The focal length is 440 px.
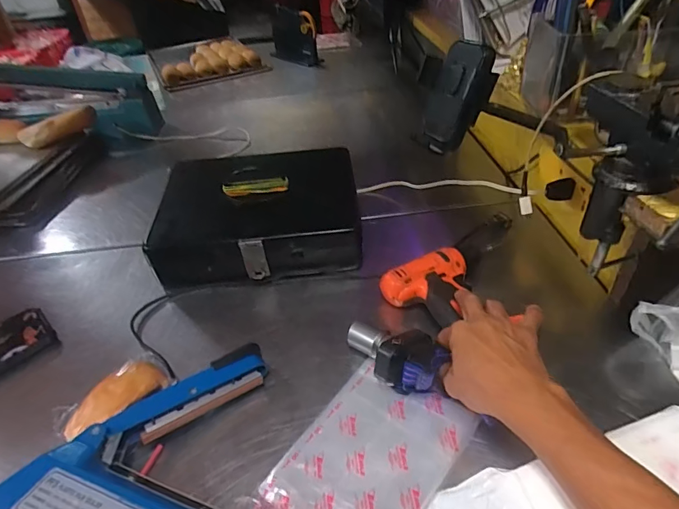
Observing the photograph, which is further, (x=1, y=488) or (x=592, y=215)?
(x=592, y=215)

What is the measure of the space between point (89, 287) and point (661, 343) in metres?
0.76

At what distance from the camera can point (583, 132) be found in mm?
469

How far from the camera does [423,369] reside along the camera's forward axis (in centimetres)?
43.8

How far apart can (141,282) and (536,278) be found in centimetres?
62.8

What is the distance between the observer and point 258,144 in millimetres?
1003

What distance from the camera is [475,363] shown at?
1.281ft

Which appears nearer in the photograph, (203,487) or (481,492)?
(481,492)

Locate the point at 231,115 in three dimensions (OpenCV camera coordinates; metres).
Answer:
(-0.355, -0.458, 1.439)

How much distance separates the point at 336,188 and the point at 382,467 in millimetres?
399

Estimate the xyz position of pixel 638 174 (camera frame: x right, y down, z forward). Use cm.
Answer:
(26.0, -6.9, 37.9)

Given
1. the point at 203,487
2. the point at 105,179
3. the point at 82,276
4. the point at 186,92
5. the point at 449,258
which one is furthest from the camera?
the point at 186,92

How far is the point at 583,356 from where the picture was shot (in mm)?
590

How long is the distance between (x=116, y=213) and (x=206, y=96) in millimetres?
713

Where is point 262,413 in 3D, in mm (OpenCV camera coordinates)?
(-83, 172, 471)

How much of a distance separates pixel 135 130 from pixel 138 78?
0.385ft

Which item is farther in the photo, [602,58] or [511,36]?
[511,36]

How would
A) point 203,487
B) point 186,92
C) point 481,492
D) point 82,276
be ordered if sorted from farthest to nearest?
point 186,92, point 82,276, point 203,487, point 481,492

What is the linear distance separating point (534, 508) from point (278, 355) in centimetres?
31.4

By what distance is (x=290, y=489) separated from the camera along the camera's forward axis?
0.40 m

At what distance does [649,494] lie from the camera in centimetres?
27.0

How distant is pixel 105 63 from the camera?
134.1 centimetres

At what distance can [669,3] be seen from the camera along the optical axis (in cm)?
43.2
